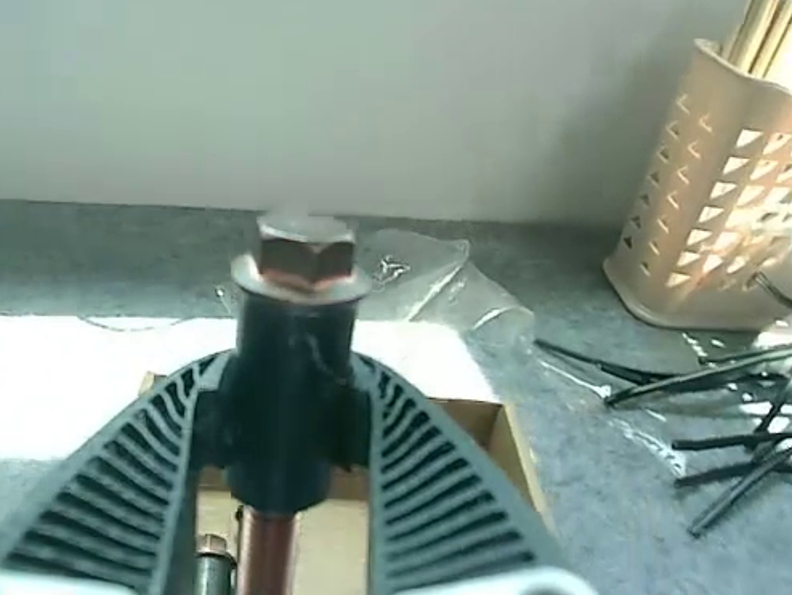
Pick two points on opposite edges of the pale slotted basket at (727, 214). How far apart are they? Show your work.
Physical size ≈ 15.6 cm
Opposite edges: (675, 328), (776, 83)
Size in the image = √((776 - 675)² + (328 - 83)²) = 265 px
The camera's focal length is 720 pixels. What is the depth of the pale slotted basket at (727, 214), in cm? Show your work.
Distance = focal length × physical size / size in the image = 720 × 15.6 / 265 = 42.4 cm
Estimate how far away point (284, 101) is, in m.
0.460
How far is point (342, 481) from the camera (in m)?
0.315
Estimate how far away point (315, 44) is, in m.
0.442
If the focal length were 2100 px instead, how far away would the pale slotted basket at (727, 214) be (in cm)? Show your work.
Distance = focal length × physical size / size in the image = 2100 × 15.6 / 265 = 123.6 cm
